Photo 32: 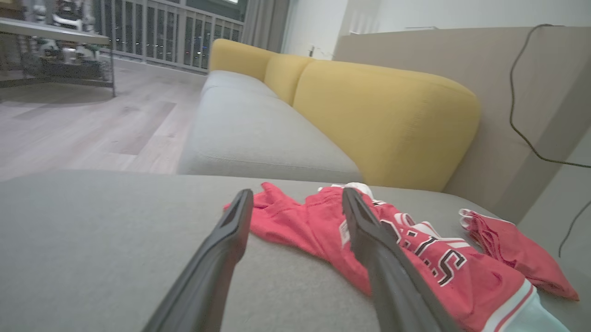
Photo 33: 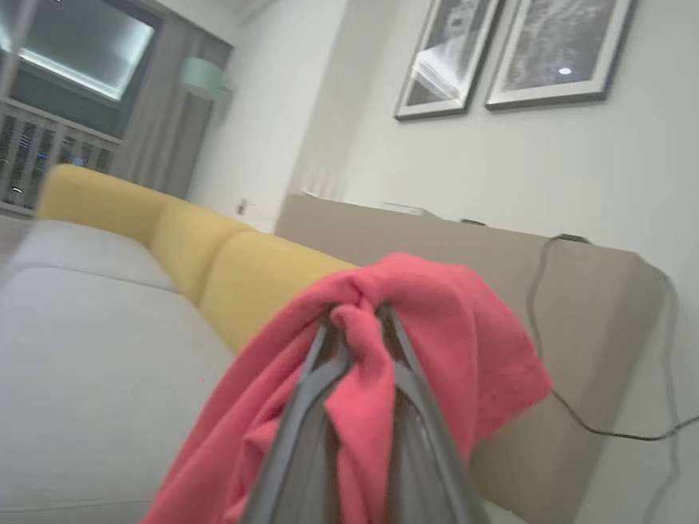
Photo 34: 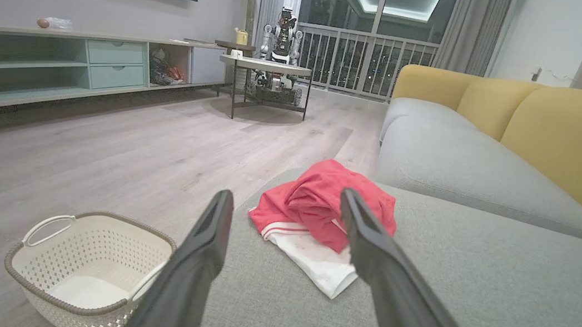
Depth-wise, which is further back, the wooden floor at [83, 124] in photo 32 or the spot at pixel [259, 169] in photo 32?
the wooden floor at [83, 124] in photo 32
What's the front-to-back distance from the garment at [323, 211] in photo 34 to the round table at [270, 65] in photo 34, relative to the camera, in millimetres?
1546 millimetres
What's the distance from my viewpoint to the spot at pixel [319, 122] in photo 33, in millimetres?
1798 millimetres
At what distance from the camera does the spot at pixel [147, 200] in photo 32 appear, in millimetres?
311 millimetres
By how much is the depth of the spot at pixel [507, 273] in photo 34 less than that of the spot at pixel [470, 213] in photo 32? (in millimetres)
54 millimetres
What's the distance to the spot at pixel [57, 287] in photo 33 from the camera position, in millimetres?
1048 millimetres
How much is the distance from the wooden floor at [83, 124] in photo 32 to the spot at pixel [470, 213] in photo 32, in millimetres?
1722 millimetres
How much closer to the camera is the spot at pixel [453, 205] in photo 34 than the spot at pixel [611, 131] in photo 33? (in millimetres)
493 millimetres
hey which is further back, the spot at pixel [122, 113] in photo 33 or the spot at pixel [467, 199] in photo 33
the spot at pixel [122, 113] in photo 33
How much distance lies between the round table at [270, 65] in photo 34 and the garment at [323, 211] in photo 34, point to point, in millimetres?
1729 millimetres
